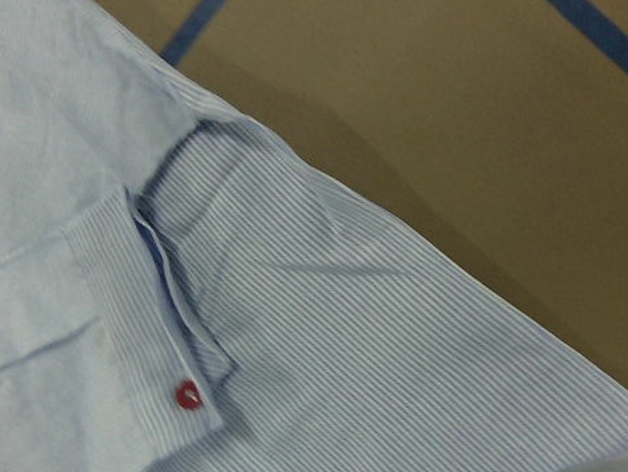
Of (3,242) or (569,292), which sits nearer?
(569,292)

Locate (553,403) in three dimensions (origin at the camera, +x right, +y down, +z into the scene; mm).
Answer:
(90, 62, 225)

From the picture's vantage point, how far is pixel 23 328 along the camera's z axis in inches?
12.01

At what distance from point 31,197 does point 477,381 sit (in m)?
0.223

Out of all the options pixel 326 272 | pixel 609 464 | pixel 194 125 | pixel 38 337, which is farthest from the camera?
pixel 38 337

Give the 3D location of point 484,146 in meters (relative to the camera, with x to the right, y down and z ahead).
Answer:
(0.067, -0.035, 0.243)

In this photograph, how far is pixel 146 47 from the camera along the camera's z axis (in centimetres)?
28.6

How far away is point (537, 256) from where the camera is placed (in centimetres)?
23.7

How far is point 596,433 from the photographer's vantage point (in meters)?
0.218

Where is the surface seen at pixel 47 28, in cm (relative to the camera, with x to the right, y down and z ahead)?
(-12.4, -9.6, 29.7)

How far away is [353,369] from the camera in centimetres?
25.6

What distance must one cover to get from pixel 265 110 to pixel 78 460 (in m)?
0.192

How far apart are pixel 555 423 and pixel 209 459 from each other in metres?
0.152

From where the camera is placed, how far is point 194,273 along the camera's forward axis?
28.3 cm

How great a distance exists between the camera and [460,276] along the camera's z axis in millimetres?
240

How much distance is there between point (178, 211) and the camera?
0.934 ft

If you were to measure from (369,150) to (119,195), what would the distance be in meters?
0.118

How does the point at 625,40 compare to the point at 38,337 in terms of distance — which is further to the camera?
the point at 38,337

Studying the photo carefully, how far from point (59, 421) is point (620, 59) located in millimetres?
295

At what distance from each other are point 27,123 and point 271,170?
0.128 metres

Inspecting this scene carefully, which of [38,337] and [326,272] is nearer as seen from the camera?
[326,272]

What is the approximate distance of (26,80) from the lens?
1.002ft

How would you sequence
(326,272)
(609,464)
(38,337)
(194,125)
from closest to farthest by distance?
(609,464) → (326,272) → (194,125) → (38,337)
